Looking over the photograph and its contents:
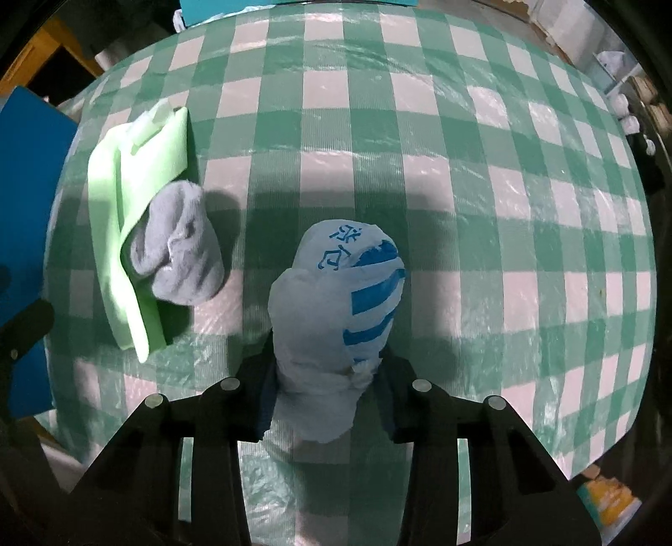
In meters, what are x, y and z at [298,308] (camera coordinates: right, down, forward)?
(-0.008, 0.012, 0.081)

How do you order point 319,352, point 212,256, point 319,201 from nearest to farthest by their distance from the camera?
point 319,352
point 212,256
point 319,201

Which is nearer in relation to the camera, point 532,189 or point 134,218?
point 134,218

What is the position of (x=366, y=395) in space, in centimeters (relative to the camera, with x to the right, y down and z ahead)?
(2.1, 6.3, 12.0)

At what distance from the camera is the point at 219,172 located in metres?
0.139

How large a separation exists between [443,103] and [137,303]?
0.689ft

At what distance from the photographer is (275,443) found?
115mm

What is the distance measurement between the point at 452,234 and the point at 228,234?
4.90 inches

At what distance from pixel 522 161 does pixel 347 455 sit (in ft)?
0.705

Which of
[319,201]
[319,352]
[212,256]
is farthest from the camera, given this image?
[319,201]

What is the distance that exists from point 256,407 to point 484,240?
141 mm

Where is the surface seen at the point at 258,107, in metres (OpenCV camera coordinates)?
(-0.043, -0.107, 0.141)

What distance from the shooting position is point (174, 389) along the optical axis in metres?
0.123

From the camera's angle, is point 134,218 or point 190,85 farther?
point 190,85

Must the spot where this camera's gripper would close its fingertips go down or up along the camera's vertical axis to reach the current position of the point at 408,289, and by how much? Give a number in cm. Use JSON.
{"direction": "up", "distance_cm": 2.7}

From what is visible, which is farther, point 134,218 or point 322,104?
point 322,104

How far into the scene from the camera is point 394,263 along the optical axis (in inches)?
3.34

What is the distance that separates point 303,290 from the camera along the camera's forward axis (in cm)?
8.2

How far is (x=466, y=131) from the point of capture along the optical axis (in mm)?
134

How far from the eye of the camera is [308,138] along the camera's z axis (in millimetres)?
139

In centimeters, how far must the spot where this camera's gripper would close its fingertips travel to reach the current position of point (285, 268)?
4.4

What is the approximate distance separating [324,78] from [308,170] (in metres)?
0.073

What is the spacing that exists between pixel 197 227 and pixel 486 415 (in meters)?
0.126

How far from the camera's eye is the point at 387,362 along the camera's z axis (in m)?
0.095

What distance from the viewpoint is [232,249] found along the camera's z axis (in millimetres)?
135

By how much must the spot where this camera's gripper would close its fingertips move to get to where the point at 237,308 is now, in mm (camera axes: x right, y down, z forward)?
(-48, -17, 2)

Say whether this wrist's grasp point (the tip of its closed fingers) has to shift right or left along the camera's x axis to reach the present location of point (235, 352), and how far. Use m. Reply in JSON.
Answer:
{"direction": "left", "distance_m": 0.049}
